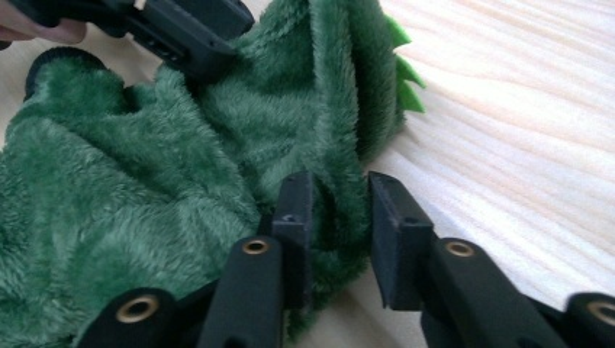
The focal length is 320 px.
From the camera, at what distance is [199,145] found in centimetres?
11.5

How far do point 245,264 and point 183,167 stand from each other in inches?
2.84

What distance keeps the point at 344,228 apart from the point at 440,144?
7.0 cm

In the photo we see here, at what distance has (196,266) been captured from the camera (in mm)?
88

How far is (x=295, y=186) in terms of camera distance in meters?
0.087

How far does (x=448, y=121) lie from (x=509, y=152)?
1.08 inches

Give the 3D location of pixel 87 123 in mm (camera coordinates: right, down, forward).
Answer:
(-87, -20, 124)

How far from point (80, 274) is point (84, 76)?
0.296 feet

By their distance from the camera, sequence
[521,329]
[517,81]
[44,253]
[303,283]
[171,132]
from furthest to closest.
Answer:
[517,81]
[171,132]
[44,253]
[303,283]
[521,329]

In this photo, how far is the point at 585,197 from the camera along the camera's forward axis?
0.116 meters

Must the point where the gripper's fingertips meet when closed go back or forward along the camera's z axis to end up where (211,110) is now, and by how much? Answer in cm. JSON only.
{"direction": "forward", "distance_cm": 2.9}

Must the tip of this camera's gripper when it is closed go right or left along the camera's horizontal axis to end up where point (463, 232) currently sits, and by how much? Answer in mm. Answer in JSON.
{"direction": "right", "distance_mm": 50}

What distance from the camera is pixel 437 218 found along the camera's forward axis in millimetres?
122

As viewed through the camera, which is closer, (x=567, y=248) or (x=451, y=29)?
(x=567, y=248)

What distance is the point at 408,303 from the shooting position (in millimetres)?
72

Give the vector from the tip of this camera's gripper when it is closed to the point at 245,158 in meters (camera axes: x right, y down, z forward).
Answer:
(-0.033, -0.013, 0.015)

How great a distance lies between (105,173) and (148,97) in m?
0.047

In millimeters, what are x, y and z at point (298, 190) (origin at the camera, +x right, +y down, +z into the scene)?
(-2, 5, 84)

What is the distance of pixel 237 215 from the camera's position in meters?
0.100

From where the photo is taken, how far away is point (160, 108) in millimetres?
125

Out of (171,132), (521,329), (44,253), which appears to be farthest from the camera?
(171,132)

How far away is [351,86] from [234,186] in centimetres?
5.3

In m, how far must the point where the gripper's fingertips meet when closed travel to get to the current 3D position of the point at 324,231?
0.022

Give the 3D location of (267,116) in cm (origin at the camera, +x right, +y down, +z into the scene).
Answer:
(-1.6, -2.4, 13.0)

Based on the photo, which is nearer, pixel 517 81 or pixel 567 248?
pixel 567 248

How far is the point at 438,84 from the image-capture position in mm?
148

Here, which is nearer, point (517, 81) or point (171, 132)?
point (171, 132)
